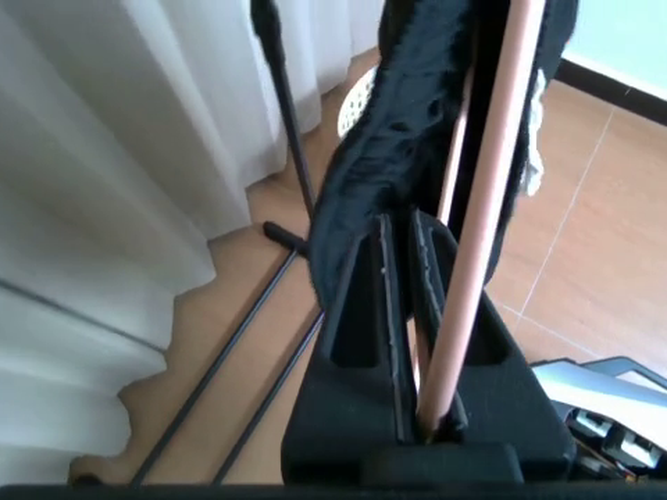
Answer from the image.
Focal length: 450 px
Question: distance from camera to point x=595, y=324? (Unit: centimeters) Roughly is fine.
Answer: Maybe 118 centimeters.

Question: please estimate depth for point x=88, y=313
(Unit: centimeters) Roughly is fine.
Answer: Its depth is about 88 centimeters.

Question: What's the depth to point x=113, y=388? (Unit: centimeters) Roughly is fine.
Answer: Depth: 118 centimeters.

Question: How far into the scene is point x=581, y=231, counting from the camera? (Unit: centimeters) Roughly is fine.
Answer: Maybe 129 centimeters.

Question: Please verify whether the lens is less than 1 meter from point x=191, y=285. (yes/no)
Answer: No

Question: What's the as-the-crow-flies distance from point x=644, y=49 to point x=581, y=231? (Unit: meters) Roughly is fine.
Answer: I get 0.61 meters.

